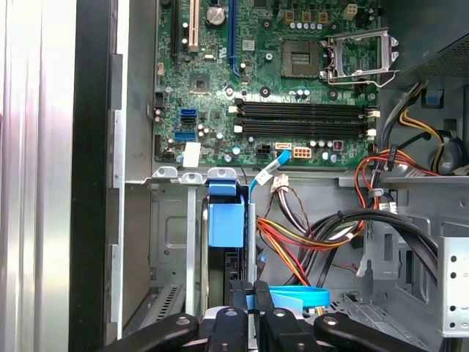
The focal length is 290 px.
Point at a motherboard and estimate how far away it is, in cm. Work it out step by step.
Location: (246, 89)
Edge pixels: (155, 83), (372, 83)
Span in pixels = 372 − 155 = 217 px
Real span ≈ 23.7 cm
Depth = focal length × real span / span in pixels = 290 × 23.7 / 217 = 31.7 cm
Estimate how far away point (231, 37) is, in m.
0.307
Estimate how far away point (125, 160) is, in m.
0.167
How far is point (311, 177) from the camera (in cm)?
32.7
